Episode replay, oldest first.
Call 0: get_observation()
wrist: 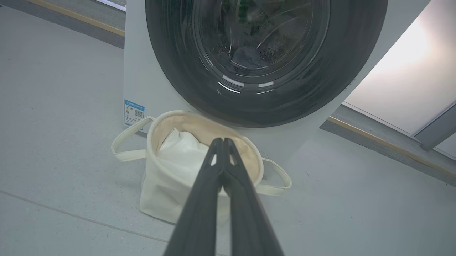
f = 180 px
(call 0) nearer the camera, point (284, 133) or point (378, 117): Point (284, 133)
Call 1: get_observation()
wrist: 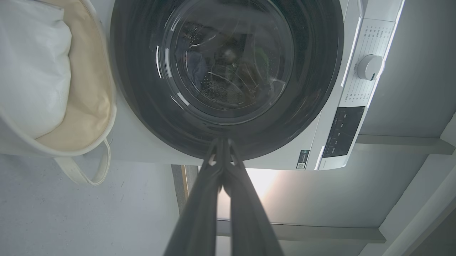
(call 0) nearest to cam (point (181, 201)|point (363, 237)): Point (181, 201)
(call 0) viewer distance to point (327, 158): 0.959m
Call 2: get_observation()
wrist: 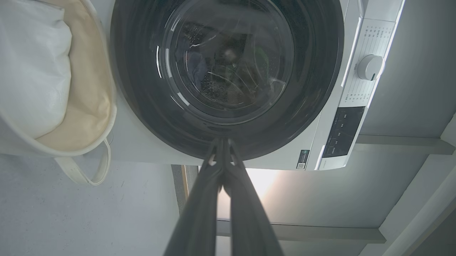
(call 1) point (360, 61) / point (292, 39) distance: 0.142m
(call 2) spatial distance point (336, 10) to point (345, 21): 0.037m
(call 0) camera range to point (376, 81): 1.181m
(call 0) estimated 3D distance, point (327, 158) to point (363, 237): 0.400m
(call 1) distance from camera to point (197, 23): 0.369m
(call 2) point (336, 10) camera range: 0.294m
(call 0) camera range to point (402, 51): 1.051m
